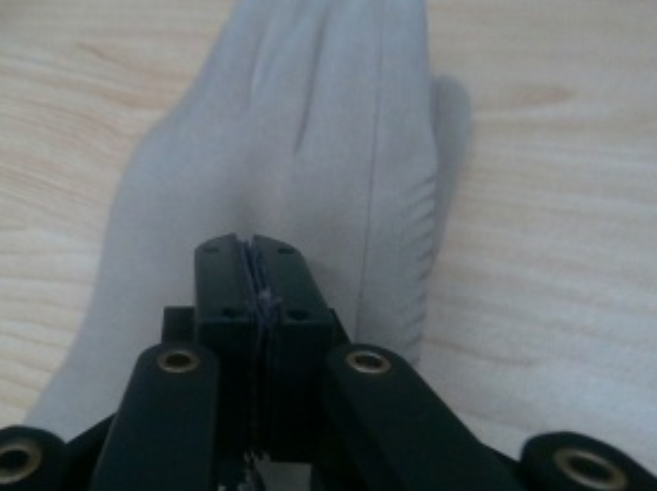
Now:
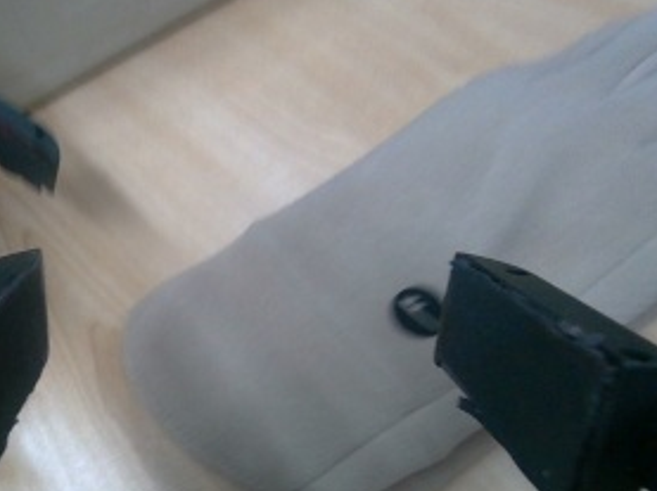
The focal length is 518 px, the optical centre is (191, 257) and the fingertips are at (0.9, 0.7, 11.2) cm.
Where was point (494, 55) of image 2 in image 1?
[161, 76]
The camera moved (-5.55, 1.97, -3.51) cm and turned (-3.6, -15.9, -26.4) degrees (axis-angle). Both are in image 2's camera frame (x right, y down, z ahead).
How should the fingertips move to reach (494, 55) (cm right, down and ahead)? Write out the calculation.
Match in image 1: (161, 76)
Lens distortion: small
Corrected for the turn = (161, 76) rotated by (3.6, 15.9, 26.4) degrees = (401, 70)
Disparity in x = 401 − 494 = -93 px
Pixels from centre = 401 − 191 = 210 px
Depth = (focal length × move right − pixels from centre × move ahead) ÷ disparity = (518 × (-5.55) − 210 × (-3.51)) ÷ (-93) = (-2874.9 − (-737.1)) ÷ (-93) = -2137.8 ÷ (-93) = 23.0 cm
Right of the camera ≈ 13.7 cm
Down from the camera ≈ -9.1 cm
Offset = (right, down, depth) − fingertips = (13.7, -9.1, 23.0) − (0.9, 0.7, 11.2) = (12.8, -9.8, 11.8) cm
Between the fingers? no
